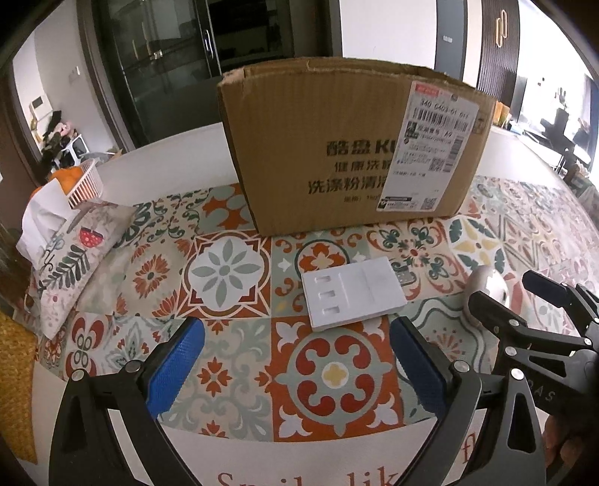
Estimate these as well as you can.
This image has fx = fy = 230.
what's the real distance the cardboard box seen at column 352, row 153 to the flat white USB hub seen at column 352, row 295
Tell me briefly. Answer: Just about 0.108 m.
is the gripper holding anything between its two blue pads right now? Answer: no, the gripper is open and there's nothing clamped between its pads.
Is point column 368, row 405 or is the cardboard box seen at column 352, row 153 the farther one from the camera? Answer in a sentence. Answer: It's the cardboard box seen at column 352, row 153.
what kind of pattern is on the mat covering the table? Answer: it has a patchwork of decorative tiles with floral and swirly designs in reds, greys, greens and creams.
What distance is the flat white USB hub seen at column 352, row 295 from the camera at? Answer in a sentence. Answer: I'd estimate 0.168 m.
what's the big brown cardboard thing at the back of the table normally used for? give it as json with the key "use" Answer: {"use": "packing, shipping or storing goods"}
